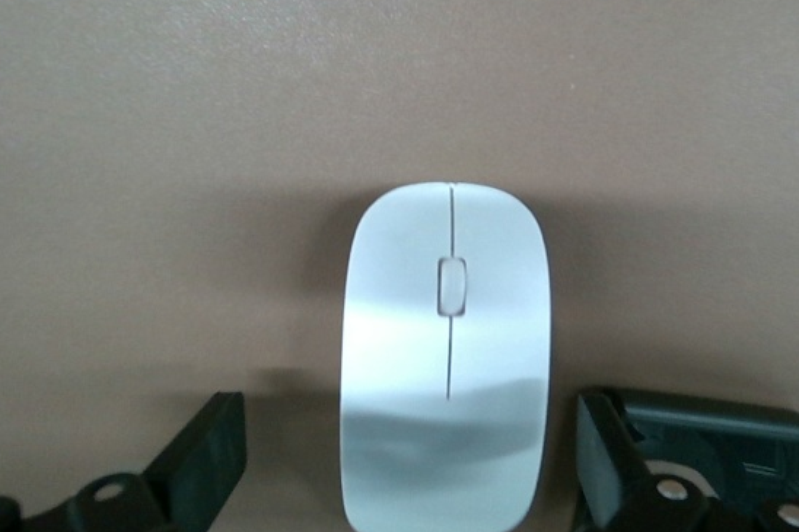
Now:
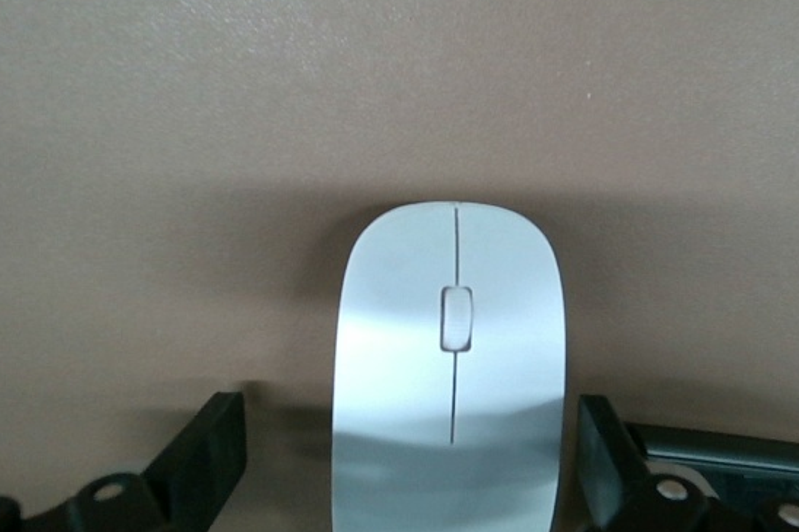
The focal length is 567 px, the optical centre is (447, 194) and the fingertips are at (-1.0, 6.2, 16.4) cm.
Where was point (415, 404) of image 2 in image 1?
[415, 378]
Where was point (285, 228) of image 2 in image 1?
[296, 208]
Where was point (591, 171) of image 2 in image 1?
[575, 156]
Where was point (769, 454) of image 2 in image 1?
[740, 414]
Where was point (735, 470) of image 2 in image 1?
[707, 427]
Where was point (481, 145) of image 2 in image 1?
[475, 131]
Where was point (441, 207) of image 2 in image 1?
[437, 187]
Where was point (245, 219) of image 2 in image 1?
[260, 200]
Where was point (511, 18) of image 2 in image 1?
[501, 16]
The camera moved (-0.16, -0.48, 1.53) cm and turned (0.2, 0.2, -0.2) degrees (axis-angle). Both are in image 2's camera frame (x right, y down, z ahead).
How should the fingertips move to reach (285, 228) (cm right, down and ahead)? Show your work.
In image 1: (296, 208)
Lens distortion: small
Corrected for the turn = (296, 208) rotated by (-0.2, -0.2, 0.2) degrees = (294, 209)
Shift in y = 209 − 228 = -19 px
Pixels from centre = 209 − 194 = 15 px
Depth = (focal length × move down − pixels from centre × move ahead) ÷ shift = (567 × (-0.48) − 15 × 1.53) ÷ (-19) = (-272.16 − 22.95) ÷ (-19) = -295.11 ÷ (-19) = 15.5 cm
Right of the camera = (x − centre x) × depth ÷ focal length = (285 − 447) × 15.5 ÷ 567 = -4.4 cm
Down from the camera = (y − centre y) × depth ÷ focal length = (228 − 194) × 15.5 ÷ 567 = 0.9 cm
Offset = (right, down, depth) − fingertips = (-4.4, 0.9, 15.5) − (-1.0, 6.2, 16.4) = (-3.4, -5.3, -0.9) cm
Would the fingertips close on that exact spot? no
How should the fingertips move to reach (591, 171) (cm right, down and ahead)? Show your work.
In image 1: (575, 156)
Lens distortion: small
Corrected for the turn = (575, 156) rotated by (-0.2, -0.2, 0.2) degrees = (573, 158)
Shift in x = 573 − 591 = -18 px
Pixels from centre = 573 − 447 = 126 px
Depth = (focal length × move right − pixels from centre × move ahead) ÷ shift = (567 × (-0.16) − 126 × 1.53) ÷ (-18) = (-90.72 − 192.78) ÷ (-18) = -283.5 ÷ (-18) = 15.8 cm
Right of the camera = (x − centre x) × depth ÷ focal length = (591 − 447) × 15.8 ÷ 567 = 4.0 cm
Down from the camera = (y − centre y) × depth ÷ focal length = (171 − 194) × 15.8 ÷ 567 = -0.6 cm
Offset = (right, down, depth) − fingertips = (4.0, -0.6, 15.8) − (-1.0, 6.2, 16.4) = (5.0, -6.8, -0.6) cm
Would the fingertips close on that exact spot? no
